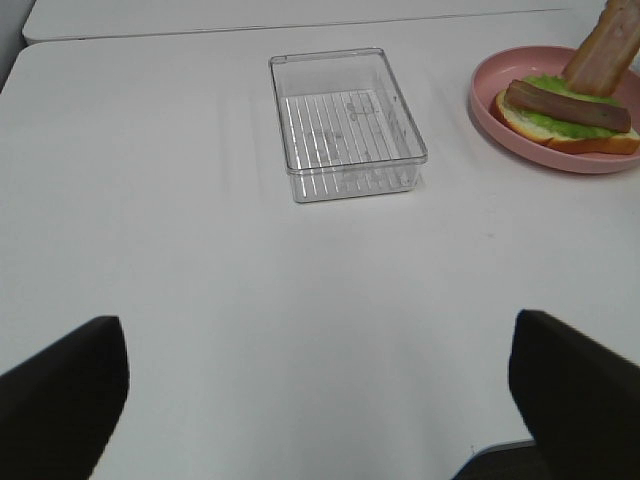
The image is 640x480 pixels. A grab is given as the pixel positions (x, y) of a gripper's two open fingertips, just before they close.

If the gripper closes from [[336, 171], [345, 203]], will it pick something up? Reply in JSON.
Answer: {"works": true}

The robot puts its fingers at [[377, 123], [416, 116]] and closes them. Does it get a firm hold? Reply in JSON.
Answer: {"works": true}

